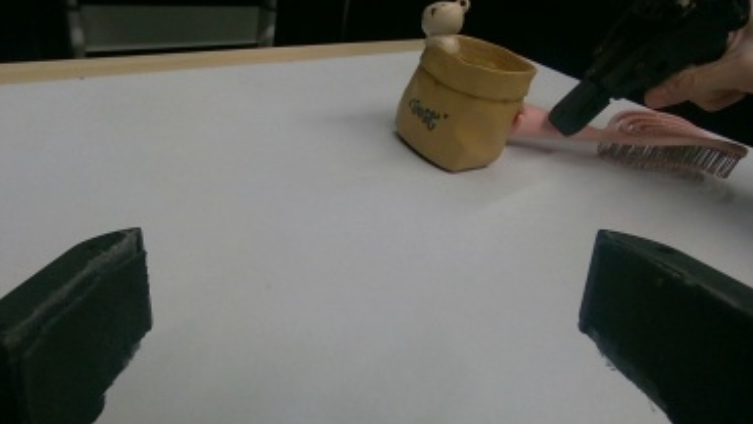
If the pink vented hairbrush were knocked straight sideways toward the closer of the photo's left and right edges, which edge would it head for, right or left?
Right

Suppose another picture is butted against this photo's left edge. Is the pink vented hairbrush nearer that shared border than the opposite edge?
No

